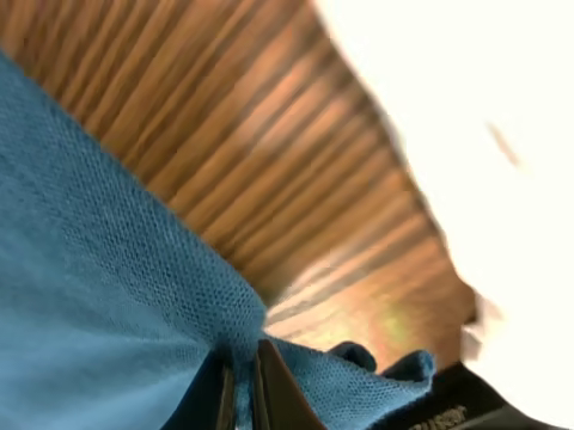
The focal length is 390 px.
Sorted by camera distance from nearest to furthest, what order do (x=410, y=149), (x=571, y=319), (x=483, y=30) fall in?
(x=483, y=30) < (x=410, y=149) < (x=571, y=319)

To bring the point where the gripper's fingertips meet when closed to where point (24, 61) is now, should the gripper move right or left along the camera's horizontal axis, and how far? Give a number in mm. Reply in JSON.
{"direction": "left", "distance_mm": 57}

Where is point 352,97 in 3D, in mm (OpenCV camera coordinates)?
(17, -32, 107)

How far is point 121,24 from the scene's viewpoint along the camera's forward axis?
3.48 inches

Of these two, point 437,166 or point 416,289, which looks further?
point 416,289

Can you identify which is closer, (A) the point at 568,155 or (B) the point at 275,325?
(A) the point at 568,155

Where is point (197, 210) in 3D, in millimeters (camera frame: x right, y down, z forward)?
(-29, -1, 125)

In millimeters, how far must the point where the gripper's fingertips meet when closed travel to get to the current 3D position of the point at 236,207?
49

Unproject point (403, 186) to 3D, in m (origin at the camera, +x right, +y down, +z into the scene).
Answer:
(0.037, -0.009, 0.129)

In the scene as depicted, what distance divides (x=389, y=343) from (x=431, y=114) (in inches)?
4.54

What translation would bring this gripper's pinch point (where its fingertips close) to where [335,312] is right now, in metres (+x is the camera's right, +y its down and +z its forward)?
(0.030, 0.007, 0.073)

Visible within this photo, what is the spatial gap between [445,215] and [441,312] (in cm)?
5.9

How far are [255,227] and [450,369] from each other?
0.136 m

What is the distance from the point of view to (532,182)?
12.7 cm

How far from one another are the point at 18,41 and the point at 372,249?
12.5cm

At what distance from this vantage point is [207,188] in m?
0.120

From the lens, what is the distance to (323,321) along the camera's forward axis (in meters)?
0.170

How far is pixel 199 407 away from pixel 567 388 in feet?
0.605

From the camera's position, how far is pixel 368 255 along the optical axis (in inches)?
5.79

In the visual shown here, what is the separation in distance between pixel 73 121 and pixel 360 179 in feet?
0.284

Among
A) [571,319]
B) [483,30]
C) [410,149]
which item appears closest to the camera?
[483,30]

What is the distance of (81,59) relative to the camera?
3.61 inches

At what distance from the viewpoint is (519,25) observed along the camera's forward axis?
9.8 centimetres

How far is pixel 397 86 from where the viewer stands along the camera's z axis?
4.16 inches

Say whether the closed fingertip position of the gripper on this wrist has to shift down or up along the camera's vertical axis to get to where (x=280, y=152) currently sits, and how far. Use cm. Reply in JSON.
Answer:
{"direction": "up", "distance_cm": 5.3}

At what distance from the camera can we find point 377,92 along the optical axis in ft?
0.349
